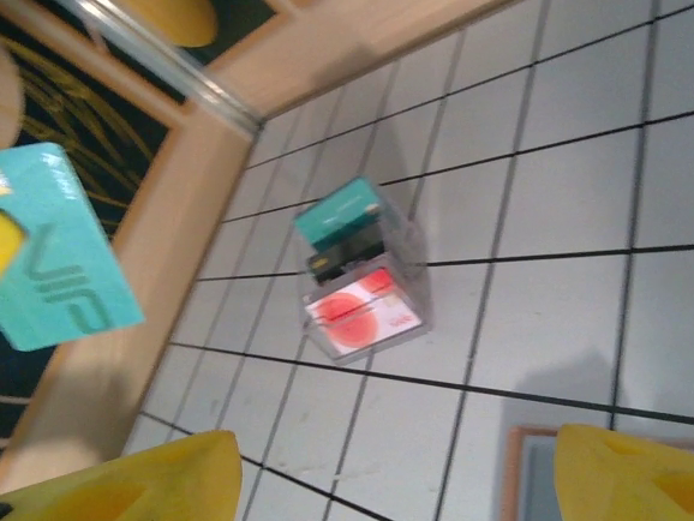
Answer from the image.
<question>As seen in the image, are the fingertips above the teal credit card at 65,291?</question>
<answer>No.</answer>
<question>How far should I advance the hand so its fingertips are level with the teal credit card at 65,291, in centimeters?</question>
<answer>10.3 cm.</answer>
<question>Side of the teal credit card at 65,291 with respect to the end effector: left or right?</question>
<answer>Left.</answer>
